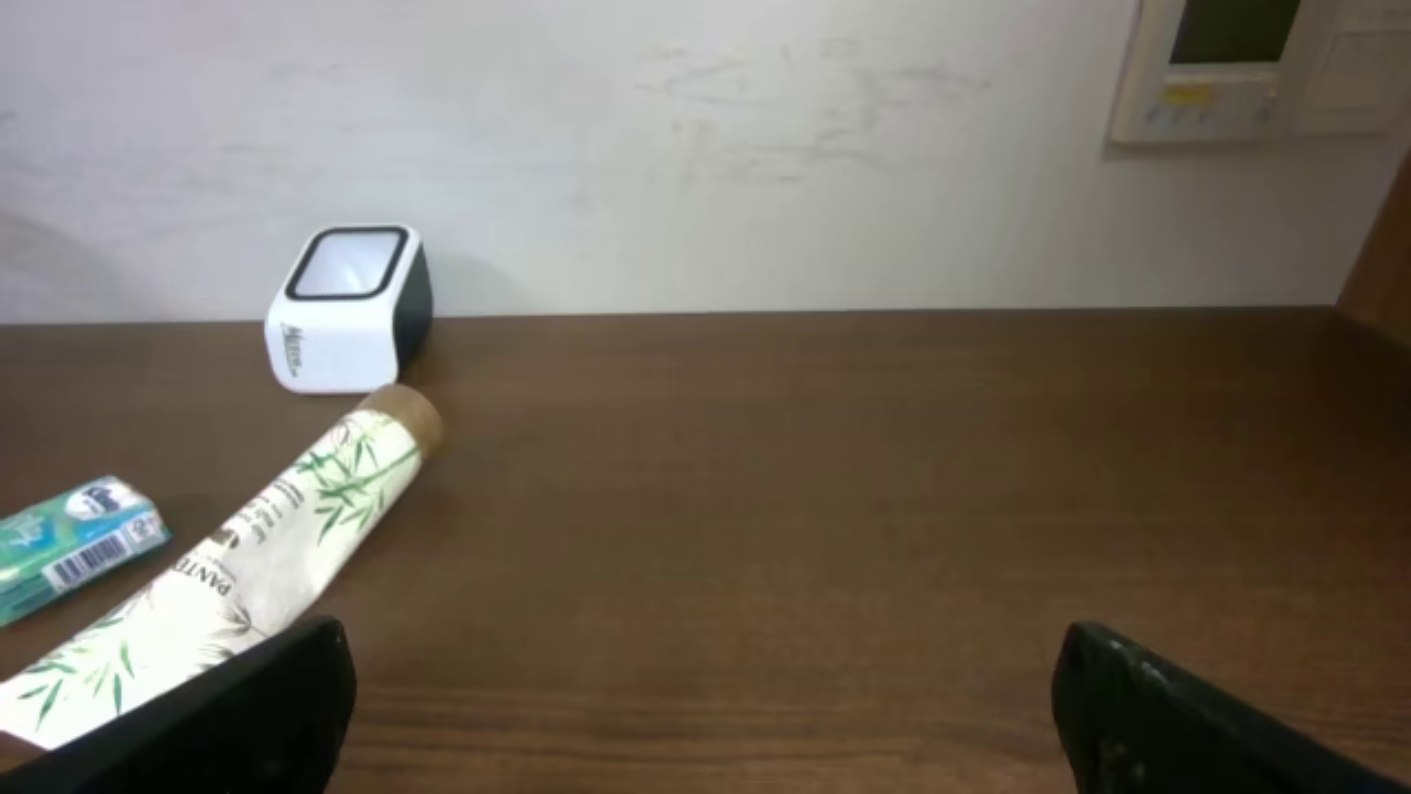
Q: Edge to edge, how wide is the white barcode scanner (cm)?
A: About 11.5 cm.
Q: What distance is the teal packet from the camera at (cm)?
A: About 34.3 cm.
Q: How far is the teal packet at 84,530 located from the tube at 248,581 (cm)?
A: About 12.0 cm.
